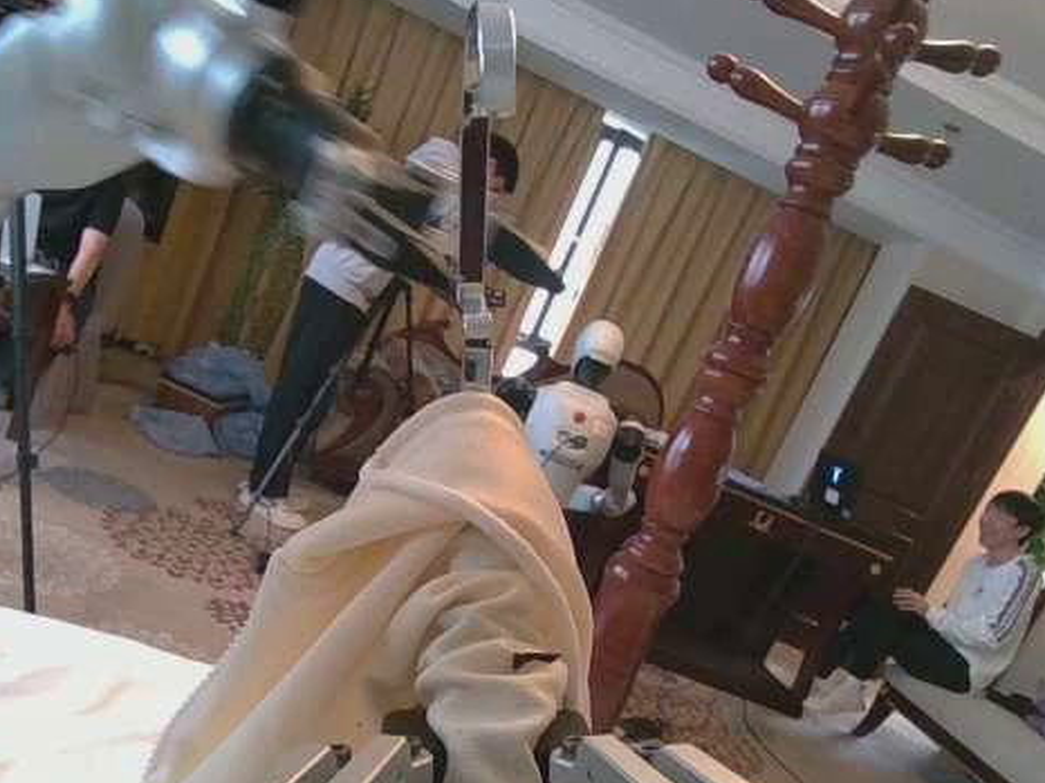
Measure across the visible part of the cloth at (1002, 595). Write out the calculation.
True size ~ 46.2 cm
Endpoints: (959, 650), (1031, 561)
Apparent size = sqrt((1031 - 959)**2 + (650 - 561)**2) = 114 px
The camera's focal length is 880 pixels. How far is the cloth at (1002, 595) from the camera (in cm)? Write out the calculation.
Depth = focal length * true size / apparent size = 880 * 46.2 / 114 = 356.6 cm
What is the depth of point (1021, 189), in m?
4.008
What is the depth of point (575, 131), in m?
4.792
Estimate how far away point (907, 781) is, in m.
3.417
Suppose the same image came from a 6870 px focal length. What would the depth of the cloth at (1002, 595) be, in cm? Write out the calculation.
Depth = focal length * true size / apparent size = 6870 * 46.2 / 114 = 2784.2 cm
